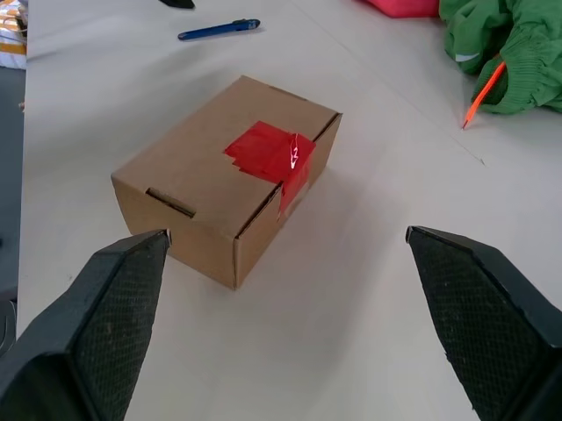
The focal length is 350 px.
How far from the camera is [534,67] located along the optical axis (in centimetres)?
34.2

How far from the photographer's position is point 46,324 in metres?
0.057

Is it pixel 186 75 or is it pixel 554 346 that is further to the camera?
pixel 186 75

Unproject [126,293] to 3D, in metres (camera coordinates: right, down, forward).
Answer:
(-0.031, 0.017, 0.072)

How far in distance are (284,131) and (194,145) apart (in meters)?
0.064

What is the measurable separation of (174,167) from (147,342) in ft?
0.476

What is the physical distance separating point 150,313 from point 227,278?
13.2 centimetres

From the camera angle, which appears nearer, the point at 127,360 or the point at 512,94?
the point at 127,360

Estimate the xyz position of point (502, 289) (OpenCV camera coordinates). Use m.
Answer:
(0.043, 0.015, 0.064)

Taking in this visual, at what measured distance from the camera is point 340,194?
0.290 m

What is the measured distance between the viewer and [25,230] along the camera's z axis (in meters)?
0.248

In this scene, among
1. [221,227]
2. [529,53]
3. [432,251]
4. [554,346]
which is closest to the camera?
[554,346]

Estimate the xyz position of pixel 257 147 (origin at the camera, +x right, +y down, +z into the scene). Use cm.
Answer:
(-1.1, -4.1, 23.3)

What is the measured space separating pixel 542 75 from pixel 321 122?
0.254m

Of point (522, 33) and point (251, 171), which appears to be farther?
point (522, 33)

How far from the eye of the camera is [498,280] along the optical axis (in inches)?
2.61

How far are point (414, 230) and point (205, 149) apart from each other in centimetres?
16.1

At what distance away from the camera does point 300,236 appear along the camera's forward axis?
0.856ft

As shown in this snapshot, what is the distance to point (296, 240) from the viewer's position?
0.258 metres

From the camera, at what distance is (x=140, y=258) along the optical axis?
79mm

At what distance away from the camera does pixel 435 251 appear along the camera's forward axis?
0.286 feet

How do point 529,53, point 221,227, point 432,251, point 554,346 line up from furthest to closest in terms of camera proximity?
point 529,53 → point 221,227 → point 432,251 → point 554,346
